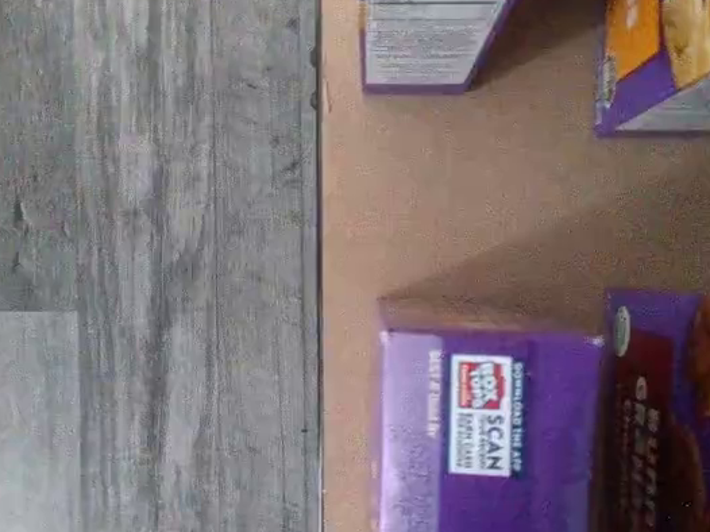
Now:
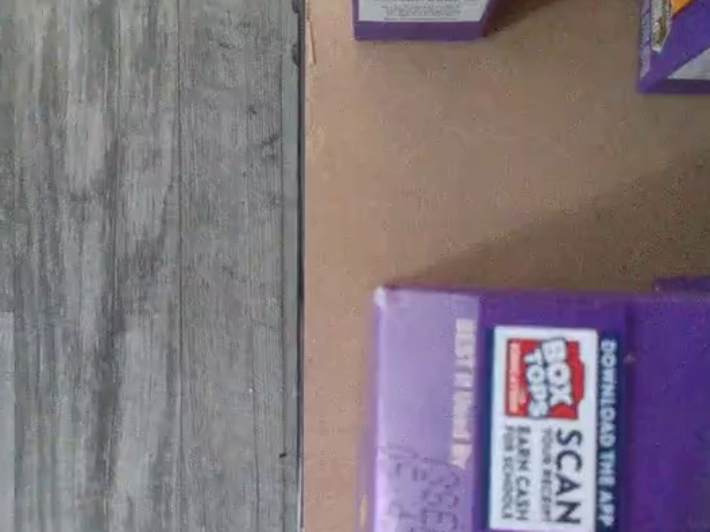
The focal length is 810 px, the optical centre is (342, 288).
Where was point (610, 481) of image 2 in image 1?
[519, 445]
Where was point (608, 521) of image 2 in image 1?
[517, 468]
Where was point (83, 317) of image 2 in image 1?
[135, 316]
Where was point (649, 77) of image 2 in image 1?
[601, 127]
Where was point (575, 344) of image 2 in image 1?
[499, 365]
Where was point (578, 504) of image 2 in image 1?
[500, 458]
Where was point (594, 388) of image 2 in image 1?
[510, 390]
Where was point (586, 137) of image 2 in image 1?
[551, 172]
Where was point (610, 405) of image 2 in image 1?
[519, 401]
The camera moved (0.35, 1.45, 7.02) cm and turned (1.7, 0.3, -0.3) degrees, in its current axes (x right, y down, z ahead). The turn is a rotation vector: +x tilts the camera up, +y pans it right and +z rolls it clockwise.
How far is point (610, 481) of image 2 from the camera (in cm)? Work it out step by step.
Same point in image 1: (519, 445)
Lens distortion: small
Corrected for the turn = (519, 445) rotated by (-1.7, -0.3, 0.3) degrees = (515, 471)
Parallax in x = 515 − 610 = -95 px
Pixels from centre = 515 − 342 = 173 px
Depth = (focal length × move right − pixels from centre × move ahead) ÷ parallax = (810 × 0.35 − 173 × 7.02) ÷ (-95) = (283.5 − 1214.46) ÷ (-95) = -930.96 ÷ (-95) = 9.8 cm
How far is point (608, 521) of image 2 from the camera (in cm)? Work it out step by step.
Same point in image 1: (517, 468)
Lens distortion: small
Corrected for the turn = (517, 468) rotated by (-1.7, -0.3, 0.3) degrees = (513, 494)
Parallax in x = 513 − 608 = -95 px
Pixels from centre = 513 − 342 = 171 px
Depth = (focal length × move right − pixels from centre × move ahead) ÷ parallax = (810 × 0.35 − 171 × 7.02) ÷ (-95) = (283.5 − 1200.42) ÷ (-95) = -916.92 ÷ (-95) = 9.7 cm
